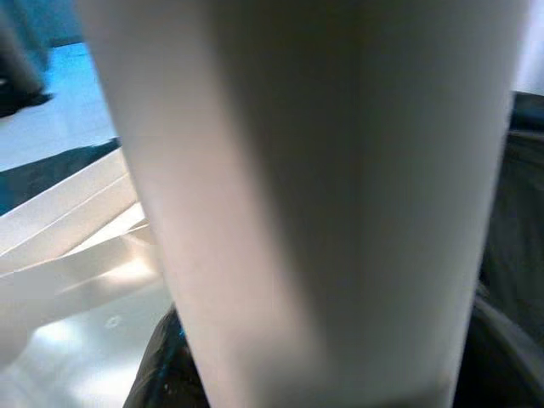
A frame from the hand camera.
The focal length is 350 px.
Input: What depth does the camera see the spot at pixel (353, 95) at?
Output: It's roughly 43 mm from the lens.
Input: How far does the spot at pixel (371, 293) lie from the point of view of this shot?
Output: That's 55 mm.
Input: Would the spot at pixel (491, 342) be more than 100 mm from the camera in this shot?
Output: no
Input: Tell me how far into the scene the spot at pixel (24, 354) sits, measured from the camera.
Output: The camera is 209 mm from the spot at pixel (24, 354).
